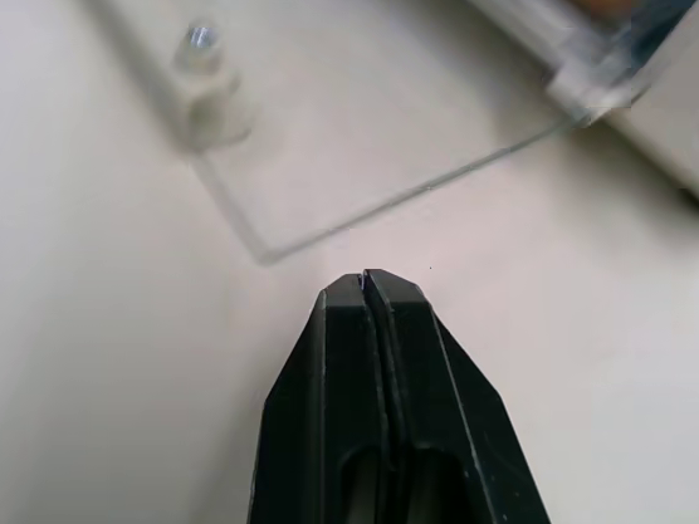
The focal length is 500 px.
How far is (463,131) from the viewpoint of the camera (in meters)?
0.190

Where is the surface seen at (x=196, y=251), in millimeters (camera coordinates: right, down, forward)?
(-43, -3, 140)

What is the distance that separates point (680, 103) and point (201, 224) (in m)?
0.156

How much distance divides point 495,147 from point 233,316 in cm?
11.8

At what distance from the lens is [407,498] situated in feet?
0.201

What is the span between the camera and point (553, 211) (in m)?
0.176

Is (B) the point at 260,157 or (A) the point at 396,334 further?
(B) the point at 260,157

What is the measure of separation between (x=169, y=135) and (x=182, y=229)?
3.9 cm

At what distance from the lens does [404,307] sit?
7.5cm

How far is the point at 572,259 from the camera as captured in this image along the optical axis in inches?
6.53

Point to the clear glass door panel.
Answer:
[362,87]

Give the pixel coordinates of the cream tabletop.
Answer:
(74,362)

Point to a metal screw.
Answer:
[203,37]

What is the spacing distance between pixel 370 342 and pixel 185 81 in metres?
0.126

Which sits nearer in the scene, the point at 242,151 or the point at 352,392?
the point at 352,392

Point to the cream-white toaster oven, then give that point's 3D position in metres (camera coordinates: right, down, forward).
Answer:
(689, 109), at (0.109, -0.049, 0.157)

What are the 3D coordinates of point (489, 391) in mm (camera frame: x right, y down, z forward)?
(19, 17, 67)

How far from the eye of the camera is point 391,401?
6.3 cm

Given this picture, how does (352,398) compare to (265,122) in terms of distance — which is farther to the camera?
(265,122)

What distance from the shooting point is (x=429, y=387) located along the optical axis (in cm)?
6.4

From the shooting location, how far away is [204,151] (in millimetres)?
160
